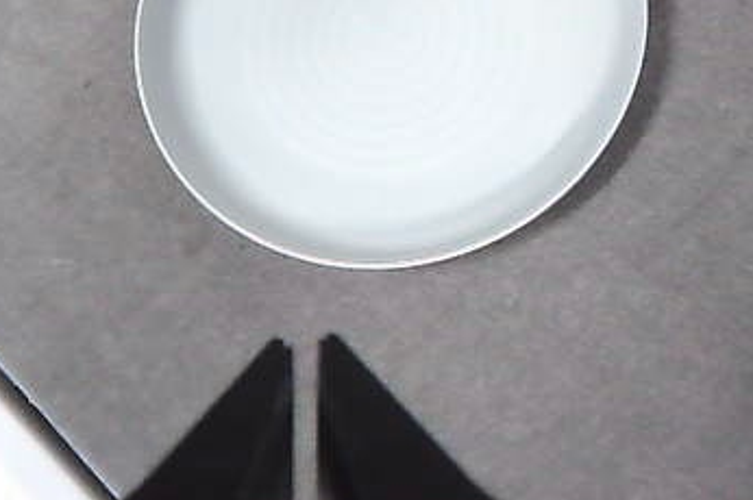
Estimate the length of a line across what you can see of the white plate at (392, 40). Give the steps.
True span ≈ 18.5 cm
Edges: (138, 30), (645, 30)
Apparent span = 645 - 138 = 507 px
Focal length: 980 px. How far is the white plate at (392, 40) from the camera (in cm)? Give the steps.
Distance = focal length · true span / apparent span = 980 · 18.5 / 507 = 35.8 cm
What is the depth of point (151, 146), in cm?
38.1
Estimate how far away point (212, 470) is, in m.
0.088
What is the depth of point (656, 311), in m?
0.323
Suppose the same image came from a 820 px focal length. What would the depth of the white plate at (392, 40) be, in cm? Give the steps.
Distance = focal length · true span / apparent span = 820 · 18.5 / 507 = 29.9 cm
